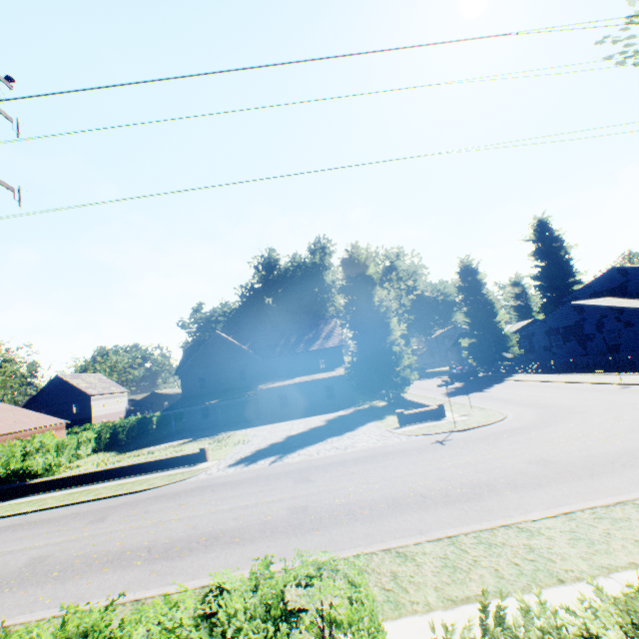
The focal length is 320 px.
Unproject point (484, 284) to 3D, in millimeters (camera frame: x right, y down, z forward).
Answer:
(21253, -4559, 41094)

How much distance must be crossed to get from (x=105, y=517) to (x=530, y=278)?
69173 mm

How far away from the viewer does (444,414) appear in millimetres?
19406

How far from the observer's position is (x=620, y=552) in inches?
221

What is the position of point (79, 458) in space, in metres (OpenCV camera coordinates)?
(-23.02, 13.35, 30.62)

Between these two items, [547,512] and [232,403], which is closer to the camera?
[547,512]

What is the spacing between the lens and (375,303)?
2897 centimetres

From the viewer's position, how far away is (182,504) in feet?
40.4

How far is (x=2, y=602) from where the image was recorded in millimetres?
7734

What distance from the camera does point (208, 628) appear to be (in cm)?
334

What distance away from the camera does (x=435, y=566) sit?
20.0 ft

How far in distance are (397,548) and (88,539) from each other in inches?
408

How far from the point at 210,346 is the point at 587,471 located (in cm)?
3741

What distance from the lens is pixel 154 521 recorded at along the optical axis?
11141 millimetres

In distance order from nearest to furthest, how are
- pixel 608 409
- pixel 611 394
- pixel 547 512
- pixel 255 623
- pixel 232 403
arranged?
1. pixel 255 623
2. pixel 547 512
3. pixel 608 409
4. pixel 611 394
5. pixel 232 403

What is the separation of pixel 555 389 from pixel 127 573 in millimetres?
26048

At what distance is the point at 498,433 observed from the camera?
567 inches

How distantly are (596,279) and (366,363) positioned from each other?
32213mm

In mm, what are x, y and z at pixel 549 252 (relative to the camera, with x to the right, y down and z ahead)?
(41598, -12182, 57750)

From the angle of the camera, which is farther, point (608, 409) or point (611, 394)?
point (611, 394)

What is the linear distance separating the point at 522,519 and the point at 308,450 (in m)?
11.6

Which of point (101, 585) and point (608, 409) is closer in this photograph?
point (101, 585)

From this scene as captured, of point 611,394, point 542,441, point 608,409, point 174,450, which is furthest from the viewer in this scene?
point 174,450
